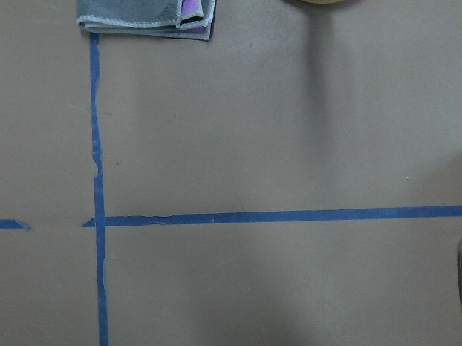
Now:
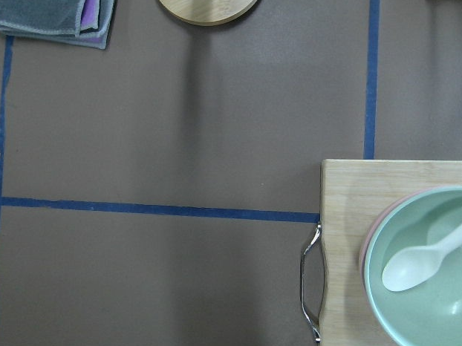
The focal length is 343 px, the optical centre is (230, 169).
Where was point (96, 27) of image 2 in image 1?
[201, 14]
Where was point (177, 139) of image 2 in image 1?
[304, 135]
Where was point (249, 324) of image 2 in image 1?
[404, 333]
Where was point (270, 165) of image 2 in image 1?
[414, 156]
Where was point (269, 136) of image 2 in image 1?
[411, 124]
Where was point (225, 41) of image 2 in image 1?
[349, 19]
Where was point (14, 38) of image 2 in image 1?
[99, 35]
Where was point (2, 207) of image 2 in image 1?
[107, 228]
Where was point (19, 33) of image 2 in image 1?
[107, 28]
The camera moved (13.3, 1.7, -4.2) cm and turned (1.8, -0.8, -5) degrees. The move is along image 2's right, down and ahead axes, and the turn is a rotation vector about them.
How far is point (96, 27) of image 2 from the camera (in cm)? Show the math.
In image 1: (201, 14)
Lens distortion: small
With the camera's turn undone = (201, 14) rotated by (-1.8, 0.8, 5) degrees = (219, 25)
Disparity in x = 219 − 96 = 123 px
Pixels from centre = 219 − 230 = -11 px
Depth = (focal length × move right − pixels from centre × move ahead) ÷ disparity = (343 × 13.3 − (-11) × (-4.2)) ÷ 123 = (4561.9 − 46.2) ÷ 123 = 4515.7 ÷ 123 = 36.7 cm
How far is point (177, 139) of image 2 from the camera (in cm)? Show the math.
In image 1: (304, 135)
Lens distortion: small
With the camera's turn undone = (304, 135) rotated by (-1.8, 0.8, 5) degrees = (311, 153)
Disparity in x = 311 − 177 = 134 px
Pixels from centre = 311 − 230 = 81 px
Depth = (focal length × move right − pixels from centre × move ahead) ÷ disparity = (343 × 13.3 − 81 × (-4.2)) ÷ 134 = (4561.9 − (-340.2)) ÷ 134 = 4902.1 ÷ 134 = 36.6 cm
